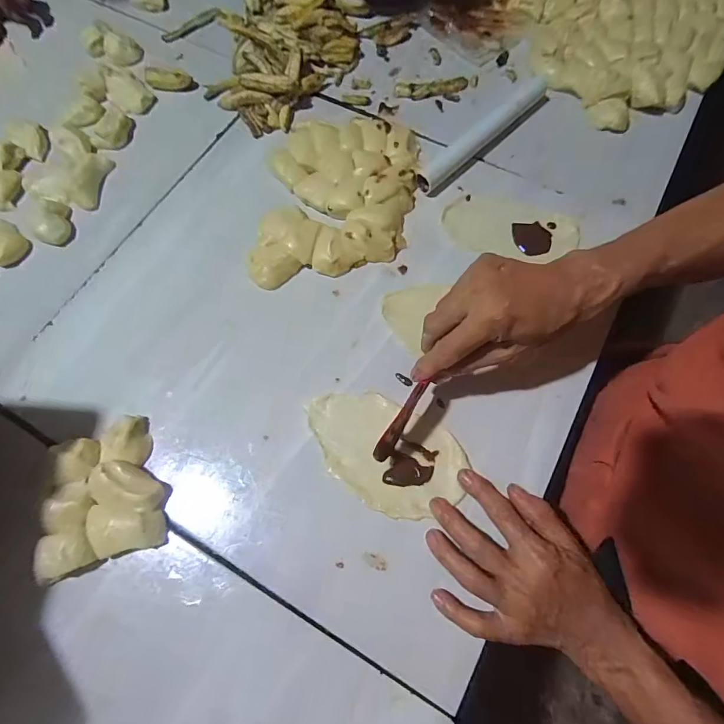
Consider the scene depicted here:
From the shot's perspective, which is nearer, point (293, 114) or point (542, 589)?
point (542, 589)

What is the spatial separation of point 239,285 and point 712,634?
1.494ft

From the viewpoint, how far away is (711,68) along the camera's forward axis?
527mm

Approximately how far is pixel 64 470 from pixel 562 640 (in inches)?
16.44

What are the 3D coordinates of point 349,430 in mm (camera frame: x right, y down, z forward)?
(-11, 62, 377)

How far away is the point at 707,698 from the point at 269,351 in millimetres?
422

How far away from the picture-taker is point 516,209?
18.26 inches

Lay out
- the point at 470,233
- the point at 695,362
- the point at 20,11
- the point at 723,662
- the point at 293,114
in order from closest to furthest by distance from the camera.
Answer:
the point at 723,662
the point at 695,362
the point at 470,233
the point at 293,114
the point at 20,11

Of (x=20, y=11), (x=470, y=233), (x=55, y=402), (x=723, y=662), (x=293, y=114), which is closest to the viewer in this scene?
(x=723, y=662)

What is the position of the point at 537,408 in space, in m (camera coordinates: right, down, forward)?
(0.158, 0.042, 0.375)

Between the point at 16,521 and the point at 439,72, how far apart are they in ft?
2.308

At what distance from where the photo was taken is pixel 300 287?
434 mm

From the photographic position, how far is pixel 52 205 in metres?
0.466

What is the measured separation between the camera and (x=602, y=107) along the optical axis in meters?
0.506

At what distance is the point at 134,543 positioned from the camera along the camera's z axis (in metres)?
0.334

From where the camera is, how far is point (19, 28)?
0.576 m

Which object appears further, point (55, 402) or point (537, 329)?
point (55, 402)

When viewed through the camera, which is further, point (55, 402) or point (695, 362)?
point (55, 402)

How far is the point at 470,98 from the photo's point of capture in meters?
0.529

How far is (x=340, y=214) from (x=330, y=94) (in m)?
0.196

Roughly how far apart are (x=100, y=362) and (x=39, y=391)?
61 mm

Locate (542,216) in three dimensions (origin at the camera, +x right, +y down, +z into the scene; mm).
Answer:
(198, -160, 459)

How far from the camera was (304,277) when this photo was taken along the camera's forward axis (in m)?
0.437
